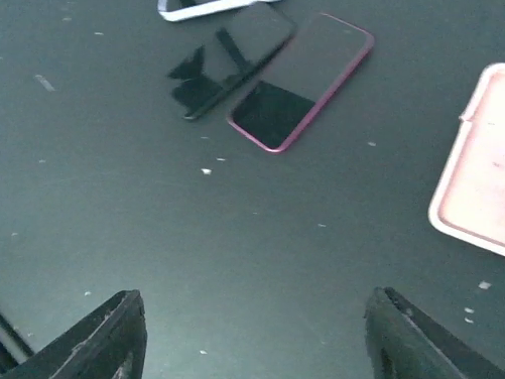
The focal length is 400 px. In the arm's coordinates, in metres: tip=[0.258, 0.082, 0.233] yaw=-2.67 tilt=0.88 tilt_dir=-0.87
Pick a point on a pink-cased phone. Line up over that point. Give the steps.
Pink-cased phone: pixel (501, 194)
Where the gripper would land: (336, 330)
Error right in the image: about 0.130 m
Error up in the image: about 0.093 m
Image right, in the arm's axes = (cos(yaw), sin(yaw)) = (cos(-2.67), sin(-2.67)) = (-0.891, -0.454)
Image up, in the arm's axes = (-sin(yaw), cos(yaw)) = (0.454, -0.891)
Move = error right * image right + error up * image up = 0.130 * (-0.891, -0.454) + 0.093 * (0.454, -0.891) = (-0.074, -0.142) m
Goal = tip + move = (0.258, 0.082) + (-0.074, -0.142) = (0.184, -0.060) m
Length of the move = sqrt((-0.074)^2 + (-0.142)^2) = 0.160 m
Already lined up (within 0.02 m)? 0.160 >= 0.02, so no
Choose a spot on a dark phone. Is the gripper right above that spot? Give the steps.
Dark phone: pixel (241, 47)
Where the gripper would land: (336, 330)
Error right in the image: about -0.074 m
Error up in the image: about 0.275 m
Image right, in the arm's axes = (cos(yaw), sin(yaw)) = (cos(-2.67), sin(-2.67)) = (-0.891, -0.454)
Image up, in the arm's axes = (-sin(yaw), cos(yaw)) = (0.454, -0.891)
Move = error right * image right + error up * image up = -0.074 * (-0.891, -0.454) + 0.275 * (0.454, -0.891) = (0.191, -0.211) m
Goal = tip + move = (0.258, 0.082) + (0.191, -0.211) = (0.449, -0.129) m
Length of the move = sqrt(0.191^2 + (-0.211)^2) = 0.285 m
Lined up (within 0.02 m)? 0.285 >= 0.02, so no
